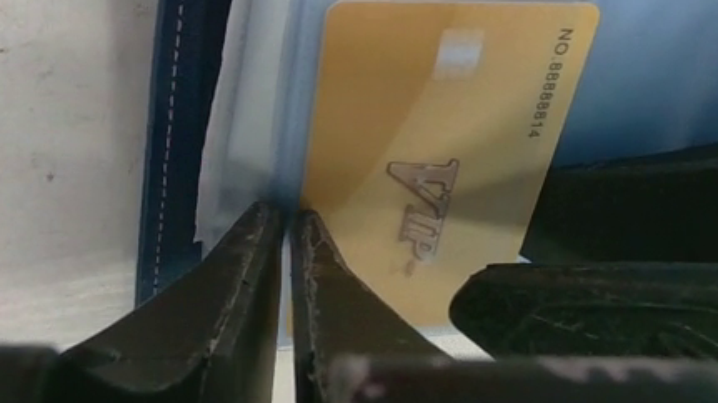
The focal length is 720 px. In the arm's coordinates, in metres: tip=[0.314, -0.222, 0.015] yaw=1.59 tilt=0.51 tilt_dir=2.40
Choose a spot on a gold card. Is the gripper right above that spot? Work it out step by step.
Gold card: pixel (447, 75)
Going straight down, the gripper lands at: (273, 201)
Offset right in the picture: about 0.032 m
Offset up in the picture: about 0.030 m
Picture right, in the arm's axes = (cos(yaw), sin(yaw)) = (cos(1.59), sin(1.59)) = (-0.019, 1.000)
Picture up, in the arm's axes = (-sin(yaw), cos(yaw)) = (-1.000, -0.019)
Move = offset right * picture right + offset up * picture up = 0.032 * (-0.019, 1.000) + 0.030 * (-1.000, -0.019) = (-0.031, 0.031) m
Target = tip + move = (0.314, -0.222) + (-0.031, 0.031) = (0.283, -0.191) m
Length of the move = sqrt((-0.031)^2 + 0.031^2) = 0.044 m
Lined up (within 0.02 m)? 0.044 >= 0.02, so no
